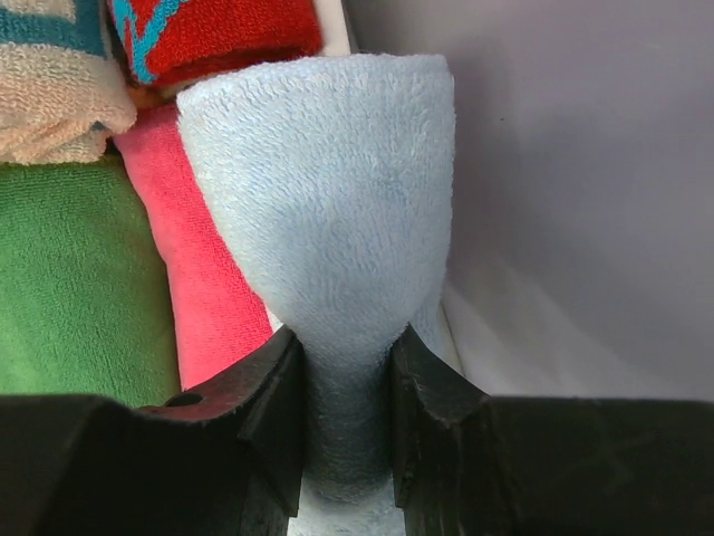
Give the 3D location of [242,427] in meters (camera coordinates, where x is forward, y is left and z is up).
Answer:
(0.064, 0.018, -0.023)

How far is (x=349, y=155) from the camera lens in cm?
9.7

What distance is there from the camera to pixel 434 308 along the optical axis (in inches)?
5.01

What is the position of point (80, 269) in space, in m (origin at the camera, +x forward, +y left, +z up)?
(0.172, 0.113, -0.002)

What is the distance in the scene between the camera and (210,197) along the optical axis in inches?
4.22

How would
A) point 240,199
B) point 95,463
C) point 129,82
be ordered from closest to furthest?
point 95,463, point 240,199, point 129,82

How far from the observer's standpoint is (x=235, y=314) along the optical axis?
0.590 ft

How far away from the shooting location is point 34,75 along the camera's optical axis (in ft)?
0.374

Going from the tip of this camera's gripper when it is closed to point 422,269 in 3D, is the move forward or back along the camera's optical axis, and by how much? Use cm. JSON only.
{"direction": "back", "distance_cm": 3.7}

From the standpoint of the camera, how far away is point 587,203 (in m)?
0.130

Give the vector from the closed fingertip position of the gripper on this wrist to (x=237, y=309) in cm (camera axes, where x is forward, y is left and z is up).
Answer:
(3.1, 4.7, 0.0)

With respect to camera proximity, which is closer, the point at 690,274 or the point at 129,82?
the point at 690,274

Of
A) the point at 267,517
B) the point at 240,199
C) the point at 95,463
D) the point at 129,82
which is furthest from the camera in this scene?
the point at 129,82

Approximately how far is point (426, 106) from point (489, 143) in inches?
2.45

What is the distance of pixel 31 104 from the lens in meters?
0.115

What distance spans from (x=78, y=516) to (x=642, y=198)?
0.424 feet

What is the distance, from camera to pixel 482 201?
17.6 cm

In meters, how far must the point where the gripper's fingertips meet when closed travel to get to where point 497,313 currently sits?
0.086

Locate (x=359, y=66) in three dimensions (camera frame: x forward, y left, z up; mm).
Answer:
(93, 1, 42)

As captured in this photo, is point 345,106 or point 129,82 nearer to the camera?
point 345,106

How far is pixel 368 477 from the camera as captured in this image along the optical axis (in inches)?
4.54

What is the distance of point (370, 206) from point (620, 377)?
0.367 feet

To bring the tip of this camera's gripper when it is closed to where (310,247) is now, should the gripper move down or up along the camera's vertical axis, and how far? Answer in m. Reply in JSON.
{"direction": "up", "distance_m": 0.023}

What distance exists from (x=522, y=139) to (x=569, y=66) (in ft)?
0.093

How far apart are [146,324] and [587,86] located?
0.609ft

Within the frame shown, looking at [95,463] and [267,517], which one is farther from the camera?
[267,517]

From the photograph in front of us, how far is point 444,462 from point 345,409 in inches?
2.54
